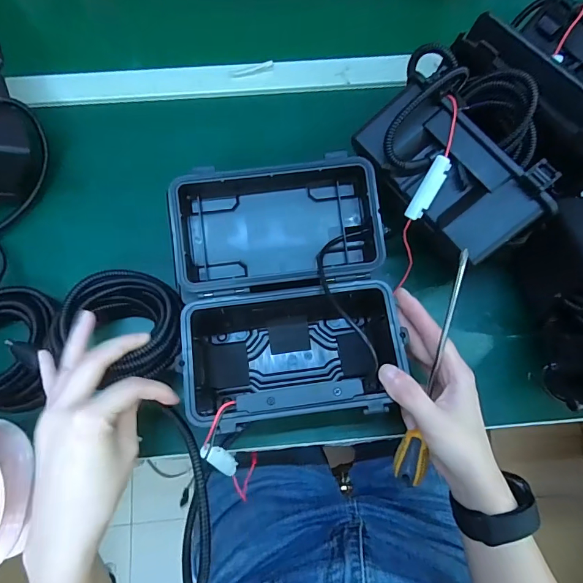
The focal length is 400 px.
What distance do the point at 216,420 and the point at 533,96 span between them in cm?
36.2

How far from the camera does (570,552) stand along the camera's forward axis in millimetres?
917

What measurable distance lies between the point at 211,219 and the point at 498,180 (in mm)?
250

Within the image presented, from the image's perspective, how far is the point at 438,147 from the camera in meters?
0.35

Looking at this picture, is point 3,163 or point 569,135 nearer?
point 569,135

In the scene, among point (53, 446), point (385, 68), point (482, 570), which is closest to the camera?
point (53, 446)

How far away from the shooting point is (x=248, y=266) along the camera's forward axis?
1.195 ft

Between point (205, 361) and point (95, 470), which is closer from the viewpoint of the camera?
point (95, 470)

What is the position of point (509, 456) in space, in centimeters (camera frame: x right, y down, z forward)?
(55.7, 42.2, 101.8)

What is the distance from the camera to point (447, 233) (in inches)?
13.36

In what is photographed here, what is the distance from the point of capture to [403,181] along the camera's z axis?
1.193ft

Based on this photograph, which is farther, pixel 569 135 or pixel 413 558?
pixel 413 558

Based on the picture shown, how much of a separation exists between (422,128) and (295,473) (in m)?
0.44

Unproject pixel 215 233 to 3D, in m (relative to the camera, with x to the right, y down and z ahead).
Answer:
(-0.070, -0.054, 0.366)

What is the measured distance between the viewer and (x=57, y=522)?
25.0 centimetres

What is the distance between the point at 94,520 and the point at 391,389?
22.4 cm

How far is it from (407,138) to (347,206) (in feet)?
0.26

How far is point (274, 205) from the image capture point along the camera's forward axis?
1.213 ft

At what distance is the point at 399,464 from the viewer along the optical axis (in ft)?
1.21

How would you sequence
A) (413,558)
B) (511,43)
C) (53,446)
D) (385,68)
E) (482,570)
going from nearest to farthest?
(53,446) → (482,570) → (511,43) → (413,558) → (385,68)

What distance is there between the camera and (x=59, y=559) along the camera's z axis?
251mm

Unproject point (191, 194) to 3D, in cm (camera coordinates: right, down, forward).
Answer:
(-9.0, -8.8, 35.9)

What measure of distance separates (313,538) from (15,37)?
3.251ft
